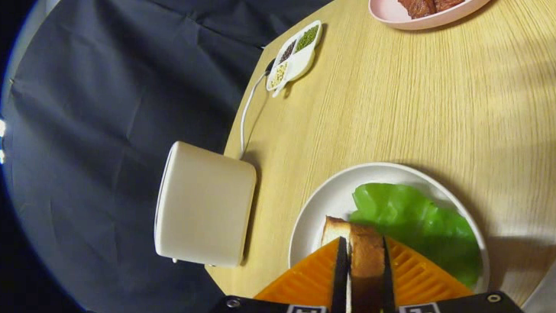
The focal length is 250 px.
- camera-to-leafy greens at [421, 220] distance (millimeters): 146
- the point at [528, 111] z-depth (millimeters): 106
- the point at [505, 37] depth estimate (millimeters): 125
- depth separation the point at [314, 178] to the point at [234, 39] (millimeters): 632
